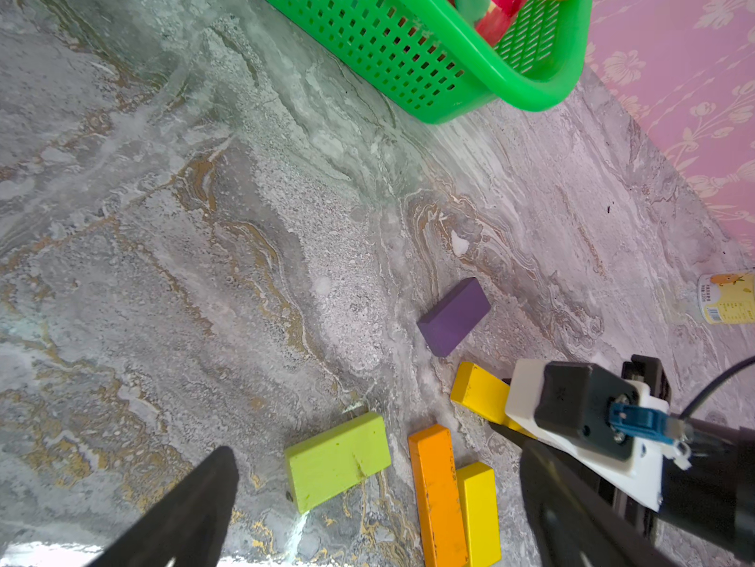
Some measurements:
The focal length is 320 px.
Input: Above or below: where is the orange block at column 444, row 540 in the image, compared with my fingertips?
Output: In the image, the orange block at column 444, row 540 is below the fingertips.
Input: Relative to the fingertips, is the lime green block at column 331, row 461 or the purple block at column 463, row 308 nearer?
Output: I'd say the lime green block.
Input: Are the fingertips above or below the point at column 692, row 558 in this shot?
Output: The fingertips appear above the point at column 692, row 558 in the shot.
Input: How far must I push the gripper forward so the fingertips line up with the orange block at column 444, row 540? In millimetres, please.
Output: Close to 54 millimetres.
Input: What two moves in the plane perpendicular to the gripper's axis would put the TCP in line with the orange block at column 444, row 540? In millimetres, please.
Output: The sideways and vertical offset from the gripper's axis to the orange block at column 444, row 540 is 44 millimetres to the right and 155 millimetres down.
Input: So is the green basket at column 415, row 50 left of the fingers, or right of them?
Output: Confirmed: right.
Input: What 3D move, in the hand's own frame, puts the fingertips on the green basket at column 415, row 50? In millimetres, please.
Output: Move 22 millimetres to the right, 116 millimetres up and 163 millimetres forward.
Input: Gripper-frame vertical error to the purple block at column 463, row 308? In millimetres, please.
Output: The gripper's vertical error to the purple block at column 463, row 308, expressed in its own frame, is 41 millimetres down.
